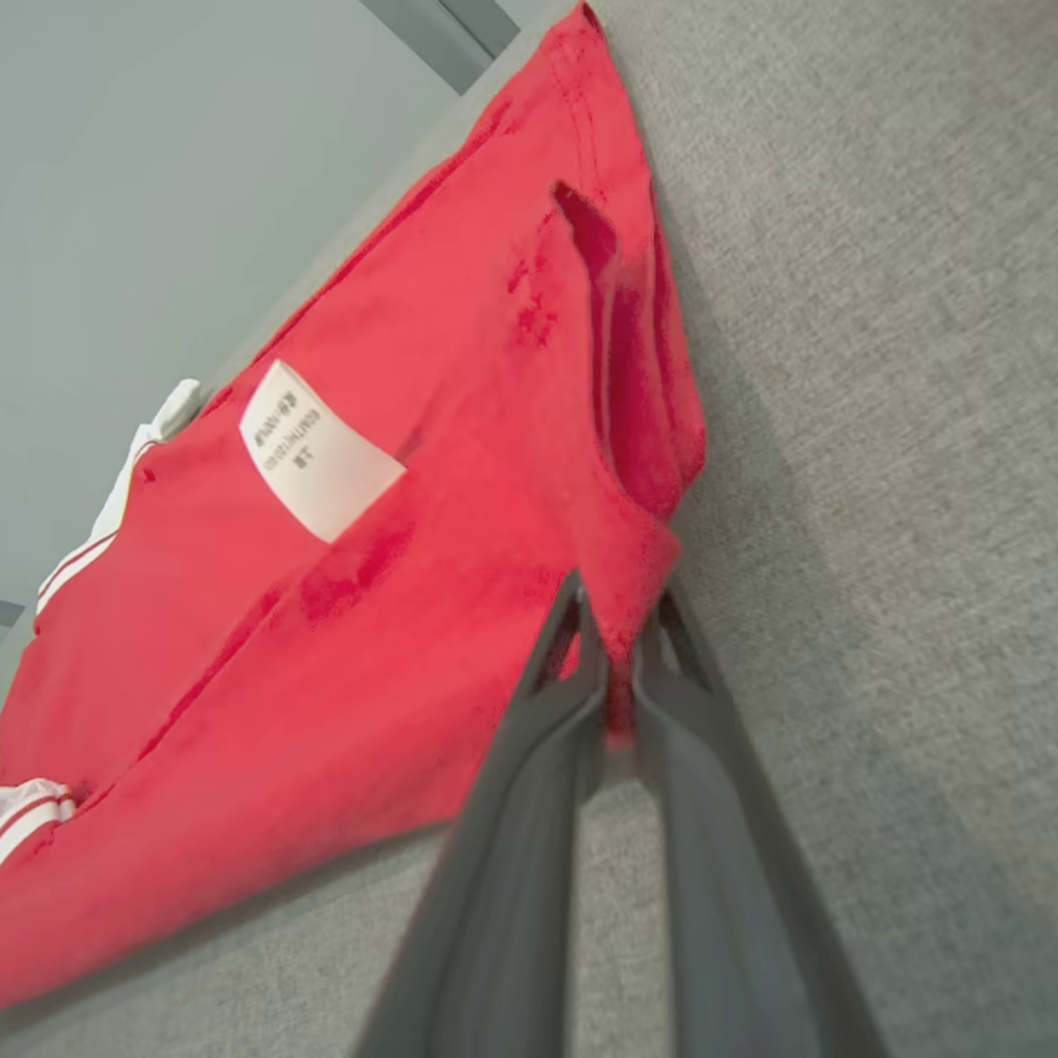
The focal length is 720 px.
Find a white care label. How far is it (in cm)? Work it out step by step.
Position in the image: (328, 472)
Edges: (248, 404), (366, 508)
Size in pixels = sqrt((366 - 248)^2 + (508 - 404)^2) = 157 px
Physical size: about 3.1 cm
Distance from the camera = focal length * physical size / size in pixels = 720 * 3.1 / 157 = 14.2 cm
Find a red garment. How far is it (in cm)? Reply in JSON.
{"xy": [269, 670], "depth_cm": 17.8}
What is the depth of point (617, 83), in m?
0.187
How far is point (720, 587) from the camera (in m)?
0.120
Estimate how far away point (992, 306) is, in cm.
10.7
